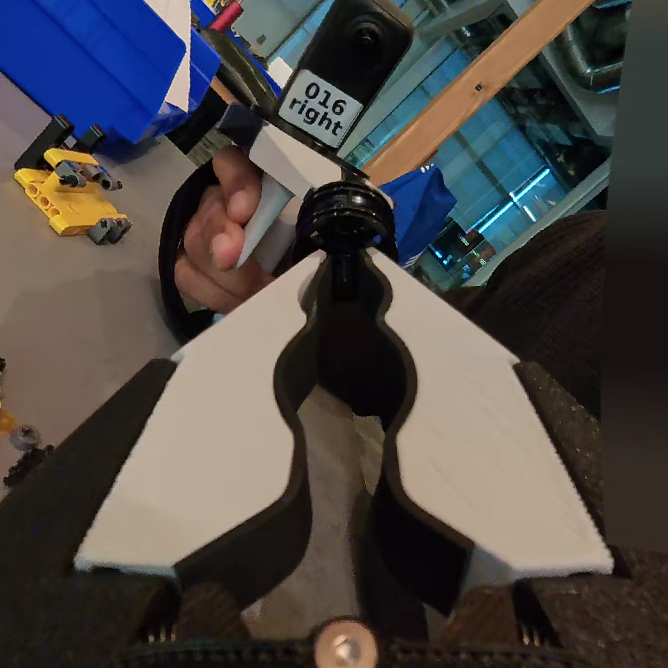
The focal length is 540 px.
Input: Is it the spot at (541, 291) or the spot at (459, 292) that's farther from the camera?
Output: the spot at (459, 292)
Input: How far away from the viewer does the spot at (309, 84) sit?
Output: approx. 0.288m
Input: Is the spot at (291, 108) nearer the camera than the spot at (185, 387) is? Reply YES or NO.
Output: NO
